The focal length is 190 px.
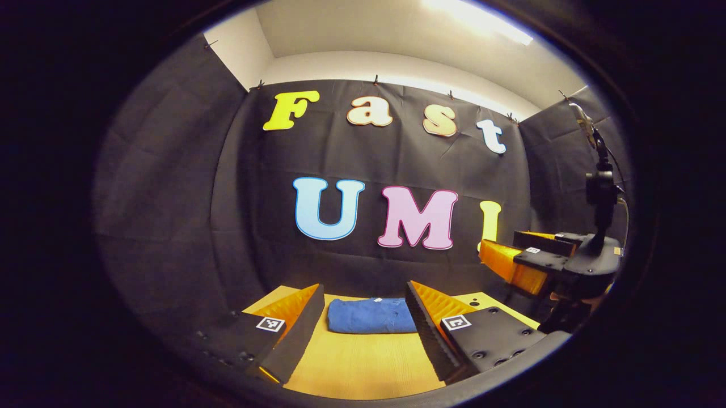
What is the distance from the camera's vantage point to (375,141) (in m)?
0.728

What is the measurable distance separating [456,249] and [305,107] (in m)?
1.017

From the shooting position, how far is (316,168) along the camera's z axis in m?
0.740

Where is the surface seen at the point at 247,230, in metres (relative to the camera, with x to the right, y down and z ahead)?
(-0.554, 0.114, 0.753)

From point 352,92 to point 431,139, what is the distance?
1.580ft

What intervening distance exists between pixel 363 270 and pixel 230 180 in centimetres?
81.1

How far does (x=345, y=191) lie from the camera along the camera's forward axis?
0.731 metres

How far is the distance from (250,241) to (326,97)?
0.895 meters

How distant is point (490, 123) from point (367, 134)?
2.119 ft

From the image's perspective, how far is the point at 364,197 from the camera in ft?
2.399

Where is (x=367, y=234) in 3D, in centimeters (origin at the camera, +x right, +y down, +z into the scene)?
(2.4, 11.7, 73.6)

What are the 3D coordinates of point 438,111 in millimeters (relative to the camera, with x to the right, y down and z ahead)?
(376, -545, 704)

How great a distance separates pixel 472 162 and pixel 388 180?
38.9 cm

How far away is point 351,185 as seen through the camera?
0.730 m

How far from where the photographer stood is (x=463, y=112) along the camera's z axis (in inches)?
26.85

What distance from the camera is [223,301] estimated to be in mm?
631

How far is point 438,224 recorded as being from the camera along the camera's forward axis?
660 mm

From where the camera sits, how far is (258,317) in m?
0.070
